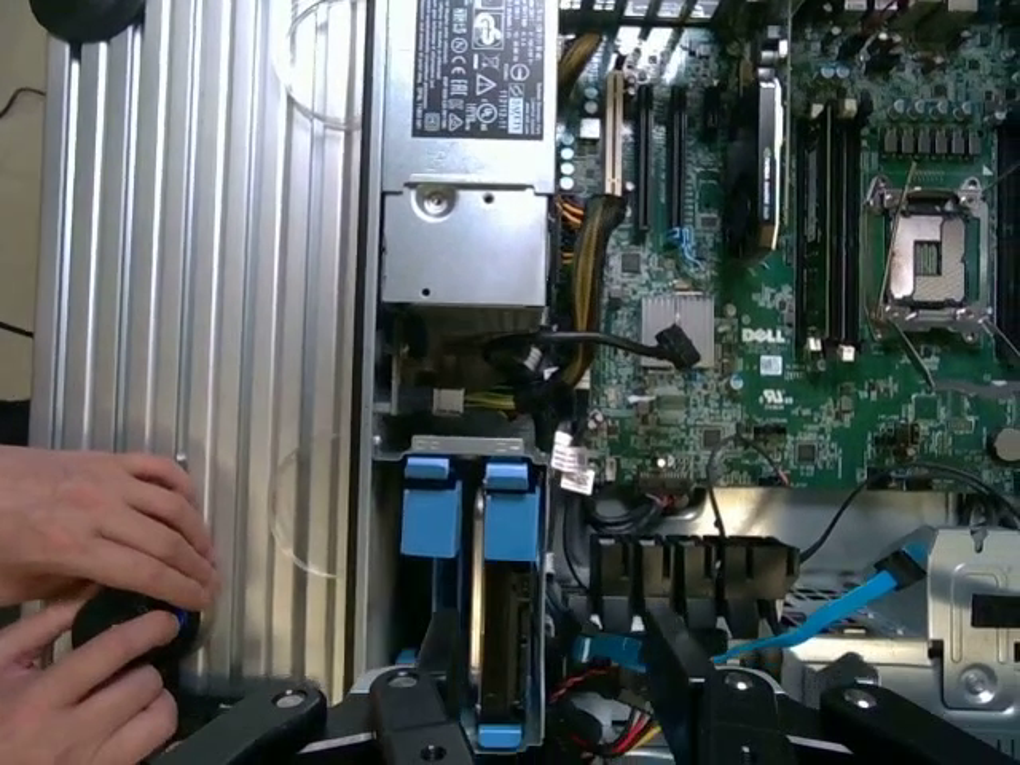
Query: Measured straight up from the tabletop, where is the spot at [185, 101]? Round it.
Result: Measured up from the tabletop, the spot at [185, 101] is at 0 centimeters.
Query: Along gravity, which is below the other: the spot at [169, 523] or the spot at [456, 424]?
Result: Of the spot at [169, 523] and the spot at [456, 424], the spot at [169, 523] is lower.
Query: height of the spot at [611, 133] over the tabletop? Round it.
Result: Measured up from the tabletop, the spot at [611, 133] is at 3 centimeters.
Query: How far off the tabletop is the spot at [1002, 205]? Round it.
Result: Measured up from the tabletop, the spot at [1002, 205] is at 2 centimeters.
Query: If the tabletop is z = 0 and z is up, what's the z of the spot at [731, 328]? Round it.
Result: Measured up from the tabletop, the spot at [731, 328] is at 2 centimeters.
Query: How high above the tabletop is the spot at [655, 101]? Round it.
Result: Relative to the tabletop, the height of the spot at [655, 101] is 2 centimeters.
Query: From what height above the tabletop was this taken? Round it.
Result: The camera is 41 centimeters above the tabletop.
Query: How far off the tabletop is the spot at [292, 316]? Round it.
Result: The spot at [292, 316] is 0 centimeters above the tabletop.
